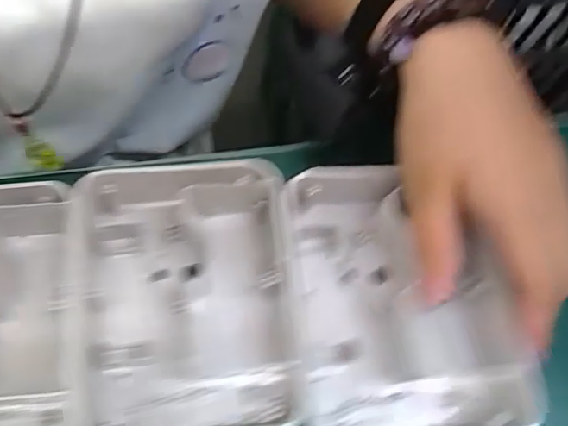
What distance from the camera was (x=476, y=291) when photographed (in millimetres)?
253

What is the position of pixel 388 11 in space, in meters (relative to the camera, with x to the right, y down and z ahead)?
(0.048, -0.095, 0.262)

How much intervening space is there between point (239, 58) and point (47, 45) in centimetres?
15.3

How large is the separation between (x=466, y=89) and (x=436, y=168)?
3.5cm

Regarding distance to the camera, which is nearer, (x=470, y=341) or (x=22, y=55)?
(x=22, y=55)

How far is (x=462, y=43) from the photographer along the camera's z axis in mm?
241

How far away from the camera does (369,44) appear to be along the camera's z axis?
10.78 inches

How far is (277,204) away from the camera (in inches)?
9.87

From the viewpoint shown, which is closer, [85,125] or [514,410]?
[514,410]

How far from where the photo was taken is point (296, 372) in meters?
0.24

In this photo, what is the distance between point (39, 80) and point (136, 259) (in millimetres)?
99

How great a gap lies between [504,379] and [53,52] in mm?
238

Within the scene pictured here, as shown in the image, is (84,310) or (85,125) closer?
(84,310)

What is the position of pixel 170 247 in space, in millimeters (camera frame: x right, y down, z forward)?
(-60, 18, 273)

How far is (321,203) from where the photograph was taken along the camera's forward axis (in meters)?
0.27

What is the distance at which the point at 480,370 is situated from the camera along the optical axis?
252mm

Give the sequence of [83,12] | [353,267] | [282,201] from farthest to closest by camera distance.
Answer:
[353,267]
[282,201]
[83,12]

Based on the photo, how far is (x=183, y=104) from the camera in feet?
1.14

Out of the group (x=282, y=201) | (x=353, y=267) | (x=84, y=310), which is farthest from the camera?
(x=353, y=267)

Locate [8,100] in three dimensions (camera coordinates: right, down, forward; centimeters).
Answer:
(-12.2, -5.1, 22.2)

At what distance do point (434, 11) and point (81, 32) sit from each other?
0.15 m

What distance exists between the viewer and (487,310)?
249 mm

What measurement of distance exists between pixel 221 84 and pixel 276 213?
0.457 ft
